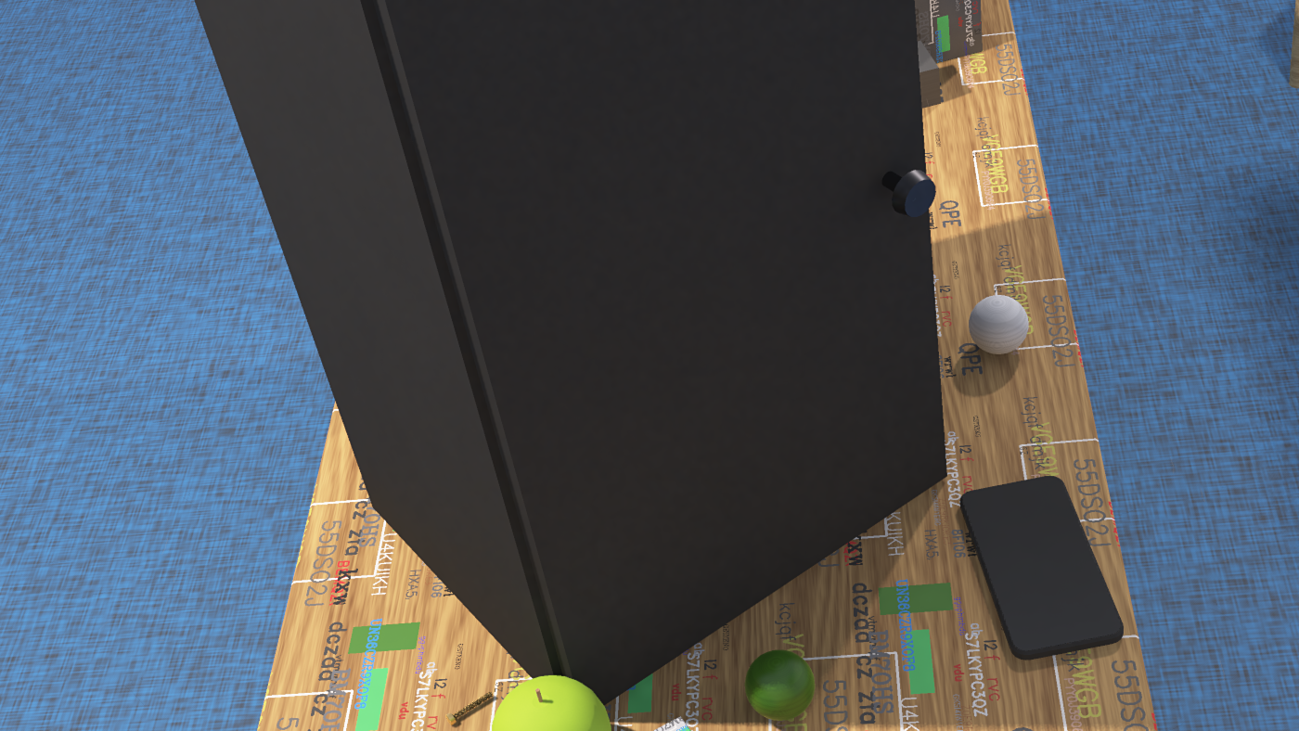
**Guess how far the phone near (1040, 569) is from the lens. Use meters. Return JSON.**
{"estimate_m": 1.21}

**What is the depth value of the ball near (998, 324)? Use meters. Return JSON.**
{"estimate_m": 1.36}

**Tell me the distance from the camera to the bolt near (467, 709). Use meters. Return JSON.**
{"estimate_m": 1.20}

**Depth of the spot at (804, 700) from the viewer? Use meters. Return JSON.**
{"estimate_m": 1.14}

